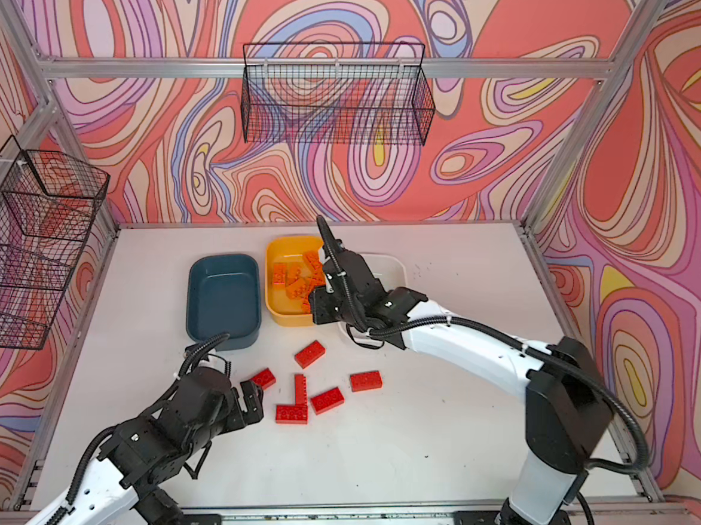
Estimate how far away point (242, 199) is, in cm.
122.5
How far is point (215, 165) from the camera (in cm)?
114.8
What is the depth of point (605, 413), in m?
0.49
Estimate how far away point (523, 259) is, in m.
1.19
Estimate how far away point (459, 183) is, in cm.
119.1
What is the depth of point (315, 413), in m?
0.89
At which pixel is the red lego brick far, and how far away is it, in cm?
(306, 355), 97.1 cm
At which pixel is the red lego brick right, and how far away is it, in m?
(369, 380), 0.927 m
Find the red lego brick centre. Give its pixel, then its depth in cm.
(328, 399), 89.5 cm
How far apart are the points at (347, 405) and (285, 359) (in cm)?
16.9
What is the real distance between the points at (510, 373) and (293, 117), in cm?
77.7
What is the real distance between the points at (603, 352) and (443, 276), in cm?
38.6
